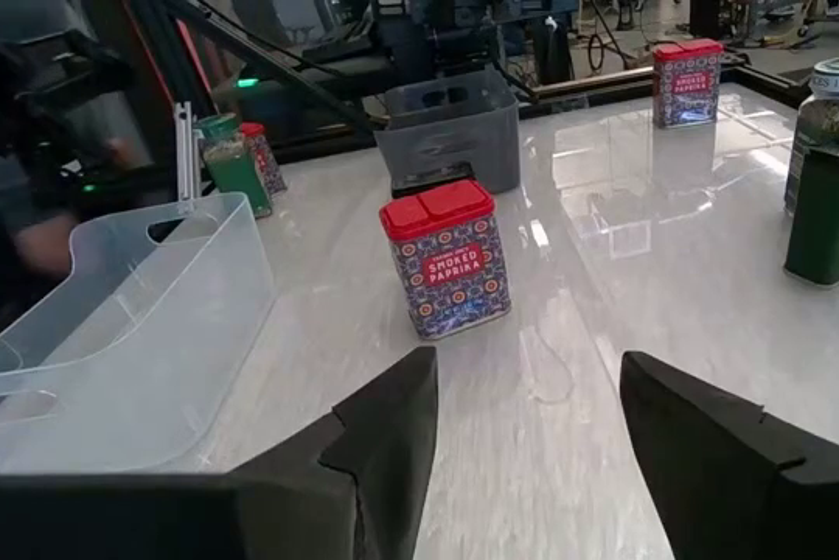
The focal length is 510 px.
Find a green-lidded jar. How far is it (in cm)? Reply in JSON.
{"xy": [227, 157], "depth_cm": 52.5}
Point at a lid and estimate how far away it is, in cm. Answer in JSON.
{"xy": [418, 215], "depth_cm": 30.1}
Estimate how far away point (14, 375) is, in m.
0.237
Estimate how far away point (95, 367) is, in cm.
24.1
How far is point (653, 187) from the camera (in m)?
0.459
